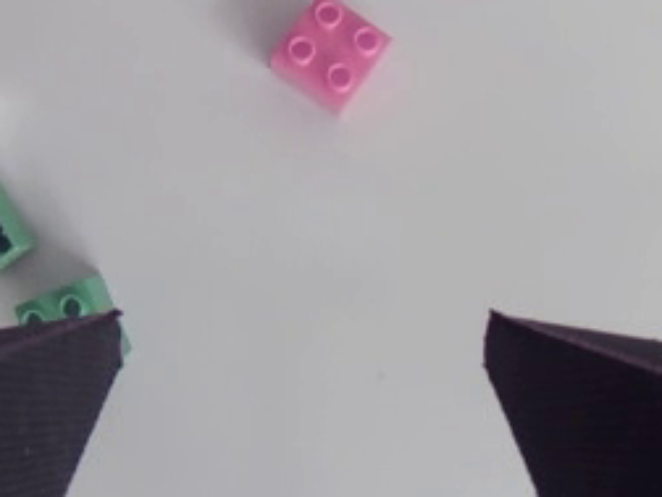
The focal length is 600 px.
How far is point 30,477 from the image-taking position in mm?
81

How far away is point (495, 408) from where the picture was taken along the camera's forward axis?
0.746 ft

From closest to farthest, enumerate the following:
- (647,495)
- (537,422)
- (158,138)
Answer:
(647,495), (537,422), (158,138)

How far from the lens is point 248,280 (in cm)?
21.6

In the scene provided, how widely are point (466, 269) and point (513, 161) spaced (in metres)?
0.04

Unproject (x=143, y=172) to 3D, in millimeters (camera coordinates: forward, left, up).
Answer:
(211, 69, 27)

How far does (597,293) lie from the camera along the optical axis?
0.749 feet

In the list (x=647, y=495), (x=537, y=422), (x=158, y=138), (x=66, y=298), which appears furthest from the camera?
(x=158, y=138)

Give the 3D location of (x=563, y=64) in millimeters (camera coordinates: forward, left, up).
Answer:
(222, -95, 72)

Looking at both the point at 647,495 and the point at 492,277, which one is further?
the point at 492,277

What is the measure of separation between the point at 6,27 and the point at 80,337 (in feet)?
0.56

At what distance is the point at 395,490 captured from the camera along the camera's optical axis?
226mm

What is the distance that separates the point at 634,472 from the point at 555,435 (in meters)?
0.02

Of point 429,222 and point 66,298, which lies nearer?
point 66,298

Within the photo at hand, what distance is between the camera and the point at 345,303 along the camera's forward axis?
220 millimetres

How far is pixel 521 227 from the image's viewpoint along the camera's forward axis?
0.22 m

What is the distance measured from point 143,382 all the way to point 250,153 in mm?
95

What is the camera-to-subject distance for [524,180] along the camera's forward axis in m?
0.22

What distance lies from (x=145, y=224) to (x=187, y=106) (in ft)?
0.15

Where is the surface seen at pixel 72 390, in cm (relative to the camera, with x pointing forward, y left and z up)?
(9.4, 4.4, -2.5)

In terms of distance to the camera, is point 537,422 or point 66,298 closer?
point 537,422

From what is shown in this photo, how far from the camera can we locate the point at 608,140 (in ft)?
0.74

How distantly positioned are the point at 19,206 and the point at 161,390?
0.09 m
